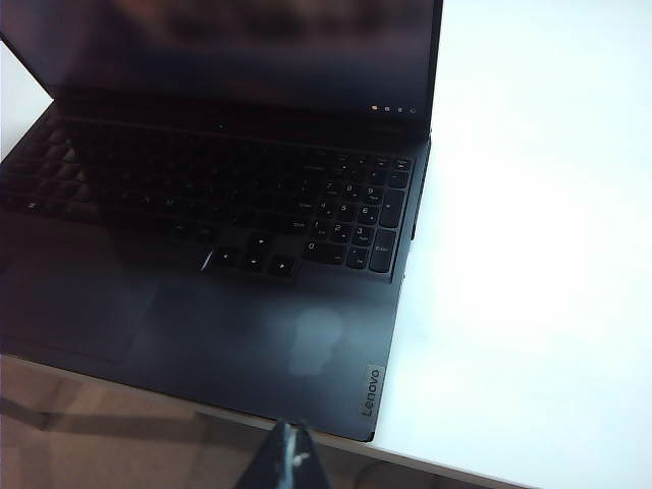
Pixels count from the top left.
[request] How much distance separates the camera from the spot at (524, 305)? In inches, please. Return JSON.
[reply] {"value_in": 12}
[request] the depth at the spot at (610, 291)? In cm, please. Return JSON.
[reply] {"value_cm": 30}
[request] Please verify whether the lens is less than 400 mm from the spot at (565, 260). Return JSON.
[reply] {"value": true}
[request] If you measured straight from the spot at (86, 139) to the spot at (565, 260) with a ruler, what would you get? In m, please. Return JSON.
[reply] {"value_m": 0.40}
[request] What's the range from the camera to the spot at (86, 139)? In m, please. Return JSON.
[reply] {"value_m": 0.41}
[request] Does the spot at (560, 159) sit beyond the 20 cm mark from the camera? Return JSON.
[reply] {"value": true}
